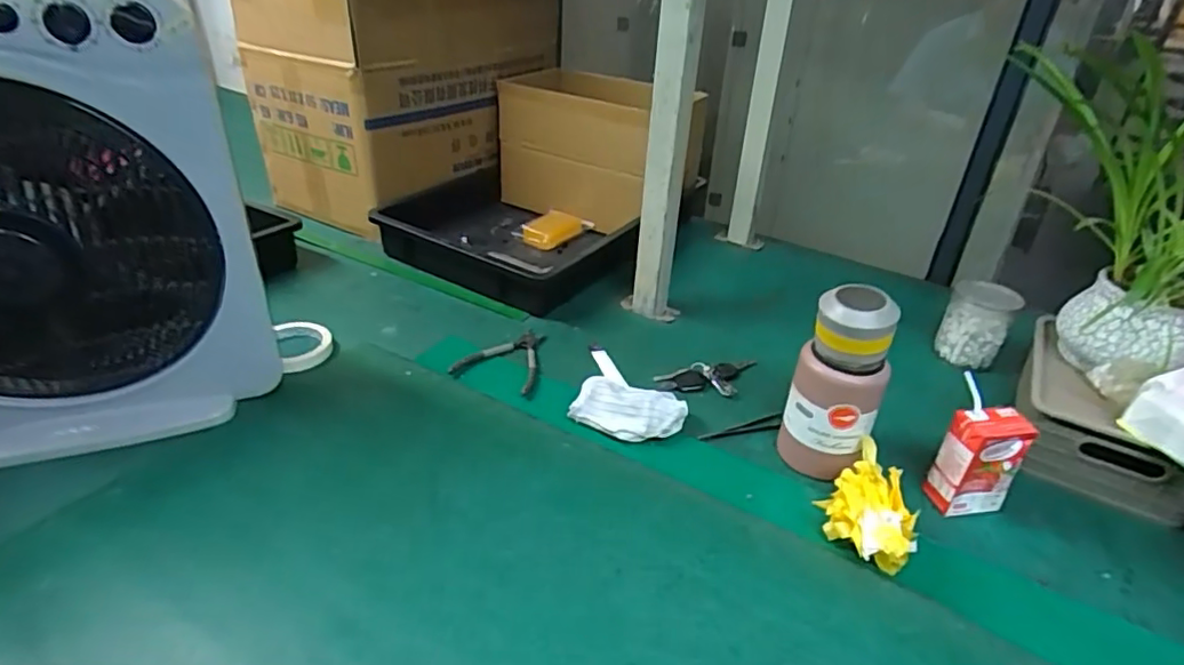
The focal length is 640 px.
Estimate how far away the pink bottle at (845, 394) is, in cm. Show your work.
Edge pixels: (874, 285), (809, 477)
Physical size across the view ≈ 20.4 cm
Size in the image = √((874 − 809)² + (477 − 285)²) = 203 px
Distance = focal length × physical size ÷ size in the image = 640 × 20.4 ÷ 203 = 64.3 cm
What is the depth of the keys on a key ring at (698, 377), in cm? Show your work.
Edge pixels: (653, 380), (755, 362)
Physical size across the view ≈ 13.5 cm
Size in the image = √((755 − 653)² + (380 − 362)²) = 104 px
Distance = focal length × physical size ÷ size in the image = 640 × 13.5 ÷ 104 = 83.1 cm
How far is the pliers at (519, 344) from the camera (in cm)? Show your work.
Edge pixels: (453, 363), (534, 387)
Physical size across the view ≈ 11.2 cm
Size in the image = √((534 − 453)² + (387 − 363)²) = 84 px
Distance = focal length × physical size ÷ size in the image = 640 × 11.2 ÷ 84 = 85.3 cm
